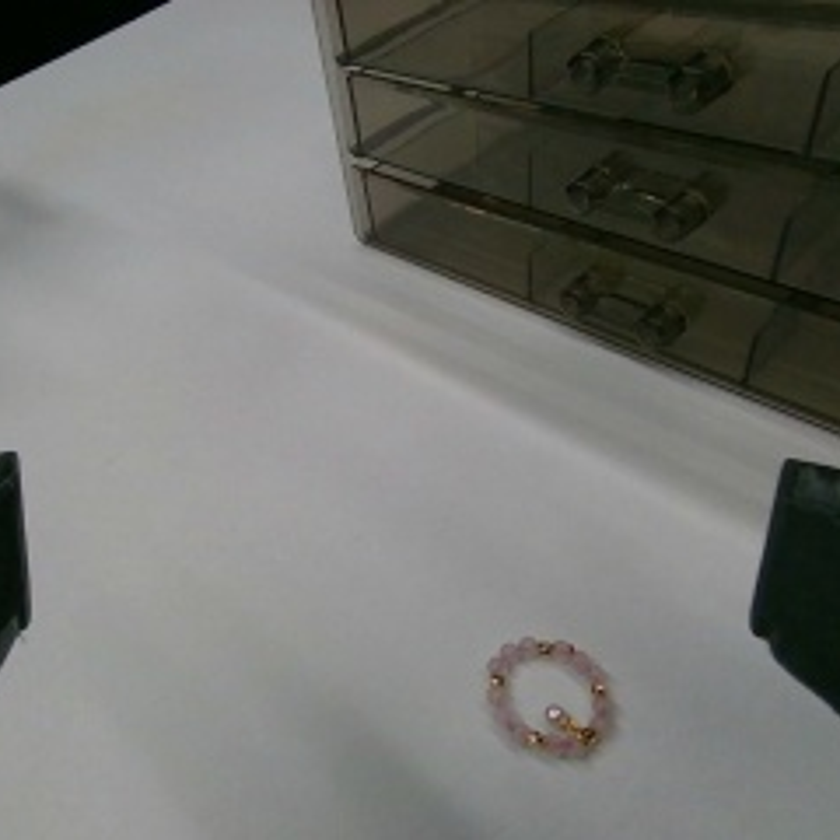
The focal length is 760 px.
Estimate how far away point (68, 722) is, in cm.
18.9
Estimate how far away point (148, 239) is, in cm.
34.7
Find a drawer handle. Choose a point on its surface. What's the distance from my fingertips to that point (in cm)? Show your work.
Where the fingertips would meet: pixel (371, 464), depth ≈ 11.2 cm
Drawer handle: pixel (691, 75), depth ≈ 16.3 cm
Ahead = object depth − fingertip depth = 16.3 − 11.2 = 5.1 cm
Right of the fingertips ≈ 7.3 cm
Down from the fingertips ≈ -8.1 cm
Straight-line distance = √(ahead² + right² + down²) = √(5.1² + 7.3² + (-8.1)²) = 12.0 cm
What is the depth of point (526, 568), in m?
0.191
